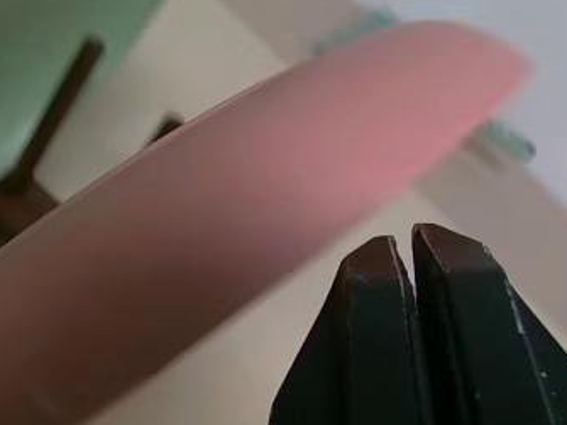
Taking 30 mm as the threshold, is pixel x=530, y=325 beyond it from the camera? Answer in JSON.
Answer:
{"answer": true}
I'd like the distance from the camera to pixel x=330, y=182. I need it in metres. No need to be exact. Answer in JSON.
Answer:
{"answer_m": 0.09}
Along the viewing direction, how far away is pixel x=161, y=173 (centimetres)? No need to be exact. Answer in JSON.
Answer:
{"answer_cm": 10}
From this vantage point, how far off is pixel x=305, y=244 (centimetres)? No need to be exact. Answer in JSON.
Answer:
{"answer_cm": 8}
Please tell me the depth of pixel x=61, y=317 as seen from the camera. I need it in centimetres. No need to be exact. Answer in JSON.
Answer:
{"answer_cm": 8}
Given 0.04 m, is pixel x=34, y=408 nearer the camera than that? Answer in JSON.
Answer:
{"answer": false}
